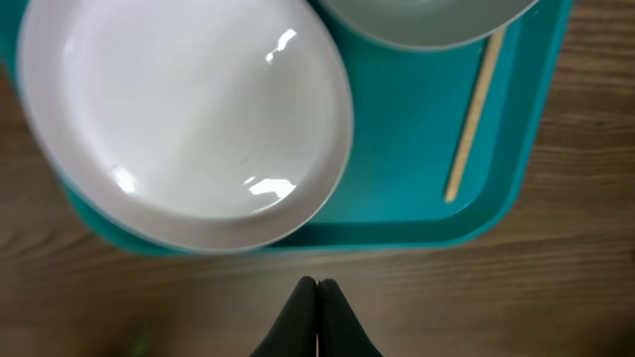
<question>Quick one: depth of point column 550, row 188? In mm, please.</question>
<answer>229</answer>
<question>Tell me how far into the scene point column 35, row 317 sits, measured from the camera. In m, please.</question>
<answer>0.310</answer>
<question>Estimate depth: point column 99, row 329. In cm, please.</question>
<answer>31.7</answer>
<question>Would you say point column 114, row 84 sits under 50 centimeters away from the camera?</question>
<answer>Yep</answer>
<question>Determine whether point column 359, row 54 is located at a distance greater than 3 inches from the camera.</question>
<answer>Yep</answer>
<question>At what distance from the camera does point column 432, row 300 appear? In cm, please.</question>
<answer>28.4</answer>
